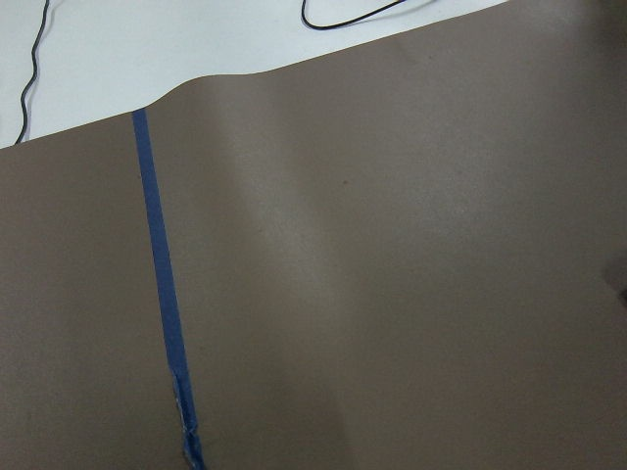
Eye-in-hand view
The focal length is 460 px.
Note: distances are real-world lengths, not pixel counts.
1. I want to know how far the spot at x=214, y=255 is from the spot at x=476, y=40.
around 0.249 m
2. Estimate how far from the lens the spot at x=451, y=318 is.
around 0.242 m
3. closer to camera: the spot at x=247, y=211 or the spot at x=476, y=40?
the spot at x=247, y=211
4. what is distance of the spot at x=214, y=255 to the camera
around 0.274 m
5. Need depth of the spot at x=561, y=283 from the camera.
around 0.245 m
